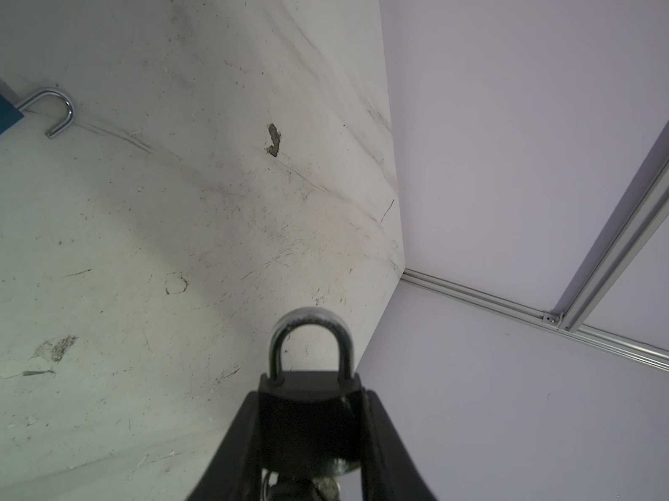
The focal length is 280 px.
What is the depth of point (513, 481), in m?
0.557
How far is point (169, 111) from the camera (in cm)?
21.7
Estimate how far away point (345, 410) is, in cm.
8.4
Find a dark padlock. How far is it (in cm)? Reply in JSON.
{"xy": [310, 403], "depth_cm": 8.3}
